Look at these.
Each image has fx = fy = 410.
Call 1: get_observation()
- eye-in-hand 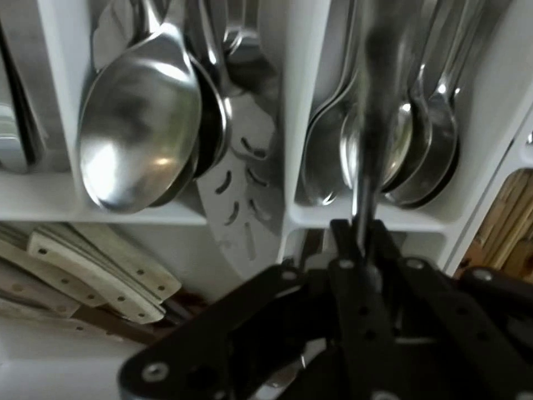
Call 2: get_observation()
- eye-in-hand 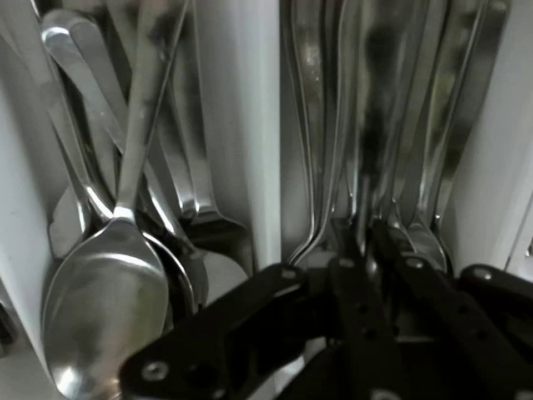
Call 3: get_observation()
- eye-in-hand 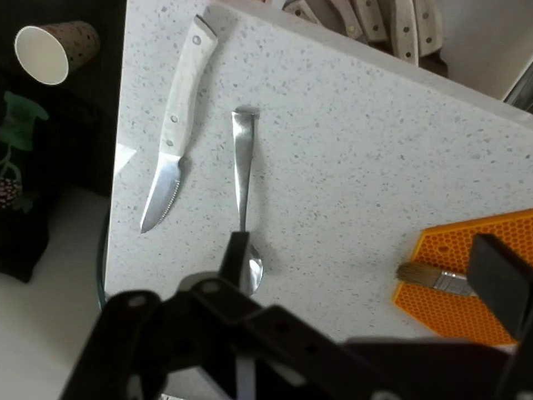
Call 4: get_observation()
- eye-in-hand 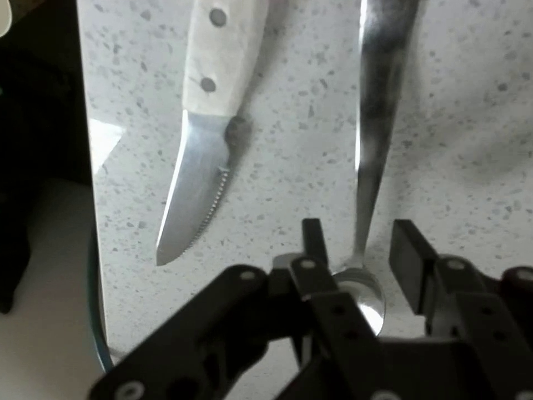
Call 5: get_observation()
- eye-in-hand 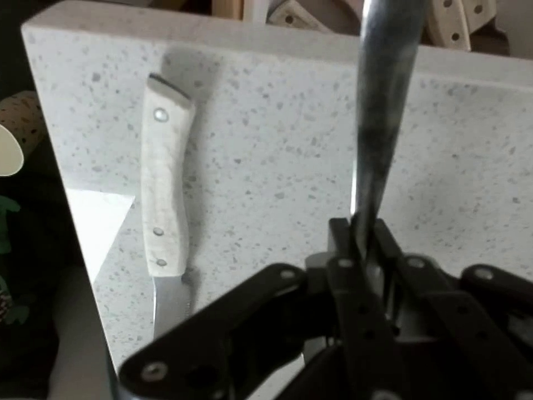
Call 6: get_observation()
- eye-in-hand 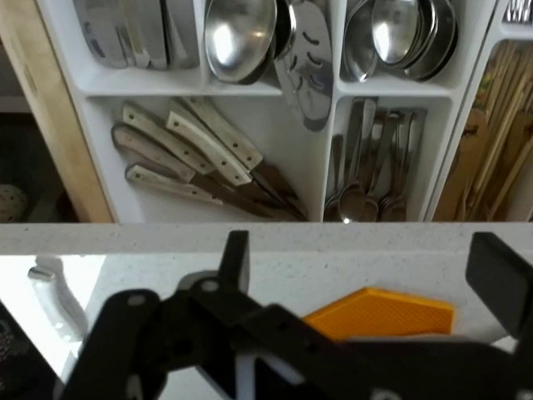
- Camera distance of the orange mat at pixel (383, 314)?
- I'd estimate 15.9 inches.
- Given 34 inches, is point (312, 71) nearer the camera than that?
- Yes
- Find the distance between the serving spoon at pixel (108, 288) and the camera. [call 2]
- It's 7.6 inches away.
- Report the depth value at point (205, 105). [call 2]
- 7.4 inches from the camera.
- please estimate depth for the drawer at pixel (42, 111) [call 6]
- The depth is 14.0 inches.
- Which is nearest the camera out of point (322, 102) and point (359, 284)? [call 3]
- Point (322, 102).
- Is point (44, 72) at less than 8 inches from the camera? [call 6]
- No
